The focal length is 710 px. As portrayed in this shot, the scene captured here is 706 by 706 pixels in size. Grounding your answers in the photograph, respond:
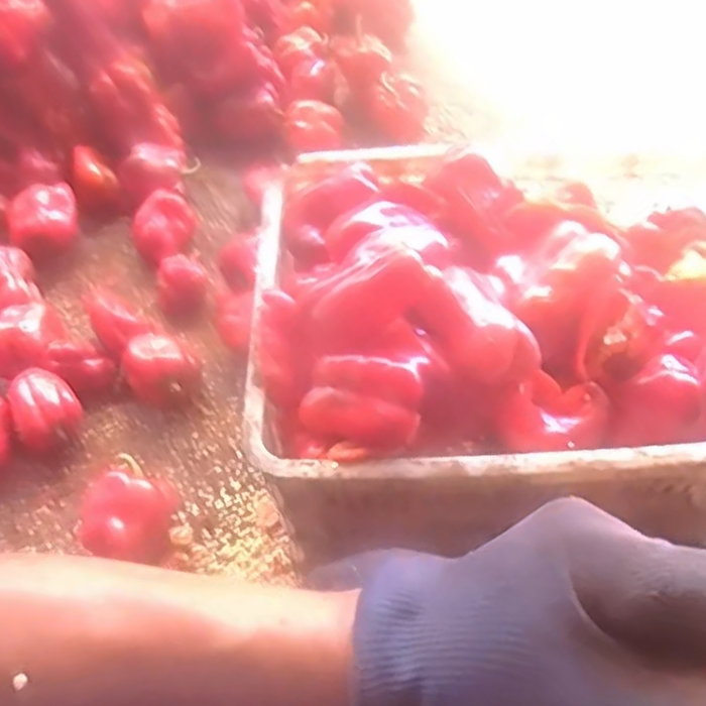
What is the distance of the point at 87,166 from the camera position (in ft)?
3.879

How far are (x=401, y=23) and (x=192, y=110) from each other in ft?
1.519

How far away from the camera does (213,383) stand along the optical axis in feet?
3.020

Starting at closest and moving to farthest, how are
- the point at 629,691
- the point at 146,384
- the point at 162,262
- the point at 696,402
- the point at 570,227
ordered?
the point at 629,691, the point at 696,402, the point at 570,227, the point at 146,384, the point at 162,262

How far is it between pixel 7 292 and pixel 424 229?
716 millimetres

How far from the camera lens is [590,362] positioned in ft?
1.878

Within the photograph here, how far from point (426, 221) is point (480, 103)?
0.643 m

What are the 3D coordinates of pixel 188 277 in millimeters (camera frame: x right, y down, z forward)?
(-232, -106, 997)

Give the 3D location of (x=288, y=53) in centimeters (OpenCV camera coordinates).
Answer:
(-11.4, -53.2, 126.0)

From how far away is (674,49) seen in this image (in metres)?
1.752

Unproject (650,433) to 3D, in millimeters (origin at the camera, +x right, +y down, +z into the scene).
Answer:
(228, 61, 543)

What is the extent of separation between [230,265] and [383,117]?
14.30 inches

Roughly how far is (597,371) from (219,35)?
918 mm

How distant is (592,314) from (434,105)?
69.8cm

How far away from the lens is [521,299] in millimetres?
590

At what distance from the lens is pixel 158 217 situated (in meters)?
1.051

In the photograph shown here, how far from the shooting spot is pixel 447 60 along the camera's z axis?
3.727ft

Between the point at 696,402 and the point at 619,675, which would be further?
the point at 696,402

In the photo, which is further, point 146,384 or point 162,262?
point 162,262

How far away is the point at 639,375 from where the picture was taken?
0.546 m

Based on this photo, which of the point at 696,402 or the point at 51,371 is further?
the point at 51,371

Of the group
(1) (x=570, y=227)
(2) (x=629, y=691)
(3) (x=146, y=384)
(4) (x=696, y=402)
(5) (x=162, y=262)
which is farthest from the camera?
(5) (x=162, y=262)

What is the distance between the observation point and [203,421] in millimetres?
884
